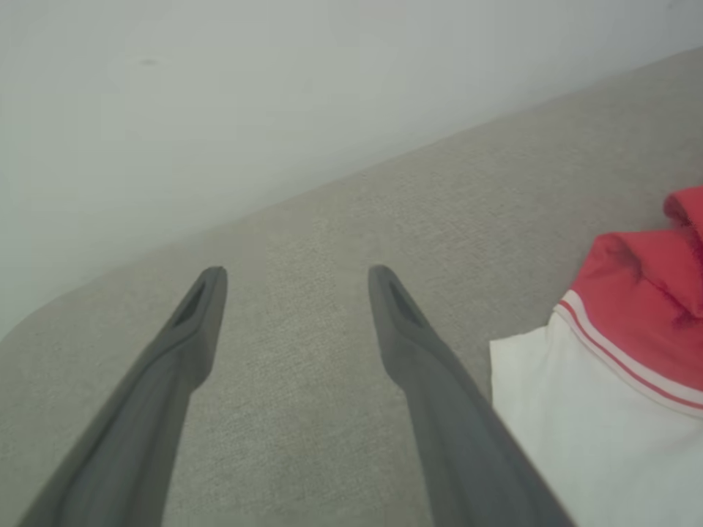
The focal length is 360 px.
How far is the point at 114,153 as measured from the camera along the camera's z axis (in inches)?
17.46

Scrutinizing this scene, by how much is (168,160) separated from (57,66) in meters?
0.162

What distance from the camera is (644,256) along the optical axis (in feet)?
0.757

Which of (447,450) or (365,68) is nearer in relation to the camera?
(447,450)

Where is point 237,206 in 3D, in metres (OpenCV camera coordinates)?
(-0.184, -0.091, 0.559)

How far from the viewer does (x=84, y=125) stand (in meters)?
0.410

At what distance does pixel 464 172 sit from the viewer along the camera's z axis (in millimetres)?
377

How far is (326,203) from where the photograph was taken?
0.390 metres

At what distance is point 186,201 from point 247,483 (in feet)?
1.421

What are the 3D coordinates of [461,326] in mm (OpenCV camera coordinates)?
(73, 42, 251)

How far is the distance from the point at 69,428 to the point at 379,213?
1.040 ft

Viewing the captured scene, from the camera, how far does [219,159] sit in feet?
1.648

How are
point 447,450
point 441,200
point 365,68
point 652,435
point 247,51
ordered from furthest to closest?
point 365,68 → point 247,51 → point 441,200 → point 652,435 → point 447,450

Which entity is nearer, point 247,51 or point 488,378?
point 488,378

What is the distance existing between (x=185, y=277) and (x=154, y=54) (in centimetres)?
28.0

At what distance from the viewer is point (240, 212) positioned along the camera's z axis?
566 mm

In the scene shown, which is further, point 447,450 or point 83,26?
point 83,26

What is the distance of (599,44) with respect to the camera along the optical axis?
24.33 inches

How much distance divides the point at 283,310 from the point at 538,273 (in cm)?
19.1

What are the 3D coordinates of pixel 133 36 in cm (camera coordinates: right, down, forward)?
(-25.2, -26.5, 37.6)

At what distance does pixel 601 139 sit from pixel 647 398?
27.0 centimetres

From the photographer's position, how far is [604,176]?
0.330 m

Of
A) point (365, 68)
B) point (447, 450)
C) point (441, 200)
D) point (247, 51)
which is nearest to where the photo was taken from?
point (447, 450)
